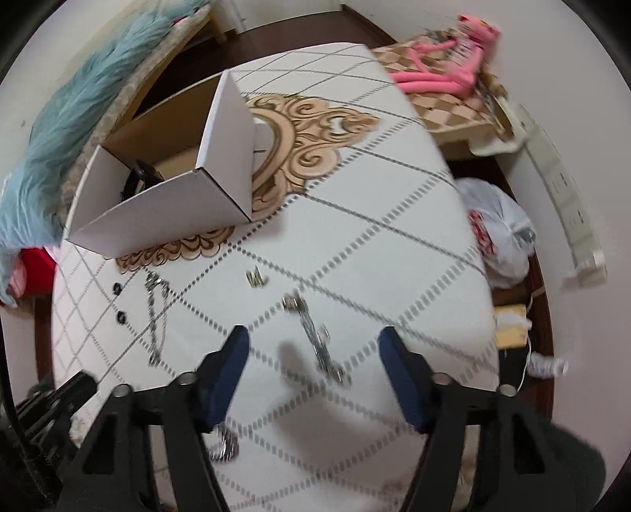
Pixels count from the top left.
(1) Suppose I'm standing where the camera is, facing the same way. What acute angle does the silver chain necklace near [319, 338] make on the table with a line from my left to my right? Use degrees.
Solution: 61
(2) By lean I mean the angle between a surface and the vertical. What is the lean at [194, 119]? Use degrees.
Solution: 3
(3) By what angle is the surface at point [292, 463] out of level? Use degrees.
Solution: 0
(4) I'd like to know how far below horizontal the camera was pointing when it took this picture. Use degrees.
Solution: 70
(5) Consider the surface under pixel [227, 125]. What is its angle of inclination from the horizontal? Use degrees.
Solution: 89
